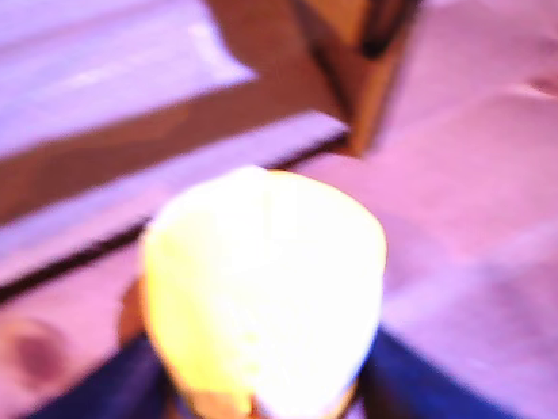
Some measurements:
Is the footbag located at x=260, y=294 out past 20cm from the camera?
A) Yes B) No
B
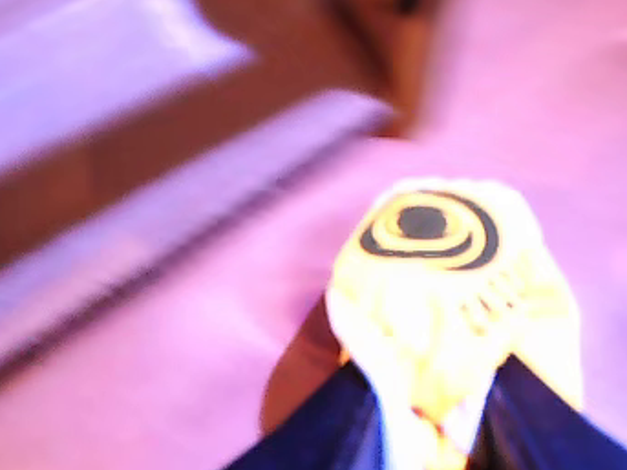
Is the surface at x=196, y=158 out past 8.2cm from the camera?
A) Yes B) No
A
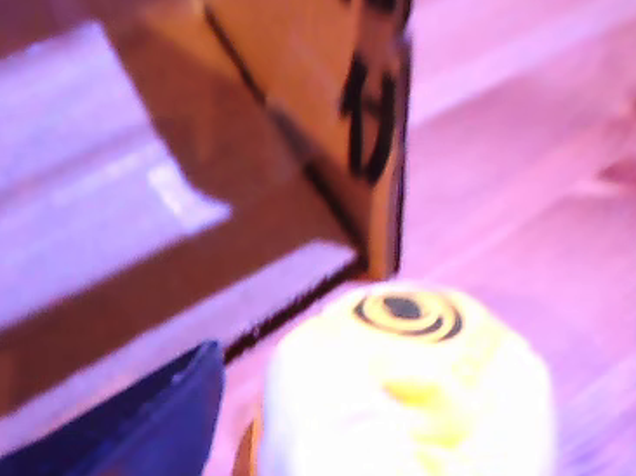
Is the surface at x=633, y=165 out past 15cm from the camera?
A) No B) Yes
B
